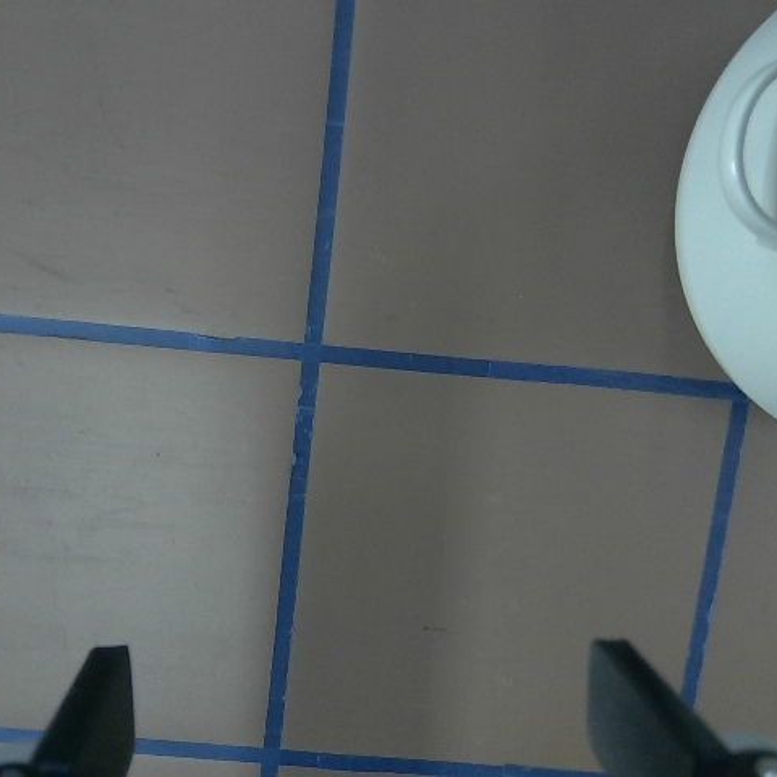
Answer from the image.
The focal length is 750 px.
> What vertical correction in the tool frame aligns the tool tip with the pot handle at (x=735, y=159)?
13.1 centimeters up
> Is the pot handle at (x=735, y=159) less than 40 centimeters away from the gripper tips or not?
Yes
